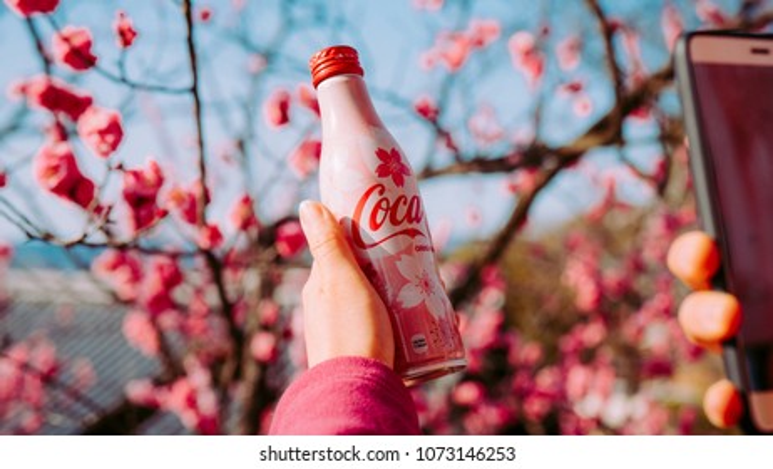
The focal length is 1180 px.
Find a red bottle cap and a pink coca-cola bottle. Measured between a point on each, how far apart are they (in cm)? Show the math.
Red bottle cap: pixel (333, 62), depth ~ 64.9 cm
Pink coca-cola bottle: pixel (383, 220), depth ~ 64.4 cm
Offset across the image ~ 9.1 cm
Depth offset = 64.9 - 64.4 = 0.5 cm
Total distance = sqrt(offset across the image**2 + depth offset**2) = sqrt(9.1**2 + 0.5**2) = 9.1 cm
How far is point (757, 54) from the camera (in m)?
0.644
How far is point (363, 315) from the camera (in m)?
0.630
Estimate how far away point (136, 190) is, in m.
0.832
